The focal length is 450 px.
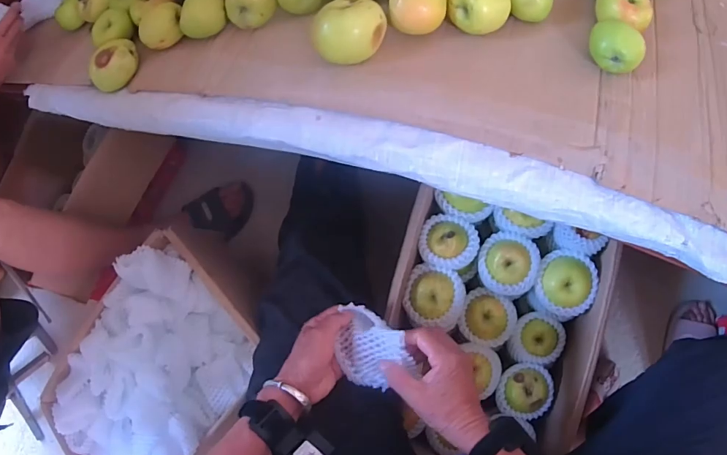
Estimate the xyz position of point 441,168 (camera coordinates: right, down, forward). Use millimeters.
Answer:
(71, -54, 404)

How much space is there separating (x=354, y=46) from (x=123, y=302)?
0.472 metres

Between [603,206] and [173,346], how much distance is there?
1.862ft

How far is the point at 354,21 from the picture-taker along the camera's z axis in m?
0.395

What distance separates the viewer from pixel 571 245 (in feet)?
1.808

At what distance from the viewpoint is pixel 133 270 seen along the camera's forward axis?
1.792 feet

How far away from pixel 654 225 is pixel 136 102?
58.1cm

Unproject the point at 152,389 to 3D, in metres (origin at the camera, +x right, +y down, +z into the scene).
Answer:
(-0.290, 0.208, 0.529)

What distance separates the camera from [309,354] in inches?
16.52

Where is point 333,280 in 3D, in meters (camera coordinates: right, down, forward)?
(-0.035, 0.063, 0.534)

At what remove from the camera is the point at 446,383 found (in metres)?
0.401

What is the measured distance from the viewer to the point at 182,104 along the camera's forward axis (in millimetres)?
467

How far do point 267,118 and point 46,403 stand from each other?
1.954ft

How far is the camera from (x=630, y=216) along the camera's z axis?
365mm

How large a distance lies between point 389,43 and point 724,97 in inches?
15.31

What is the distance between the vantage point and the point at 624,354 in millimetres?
687

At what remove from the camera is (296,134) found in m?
0.436

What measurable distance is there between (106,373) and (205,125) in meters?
0.387
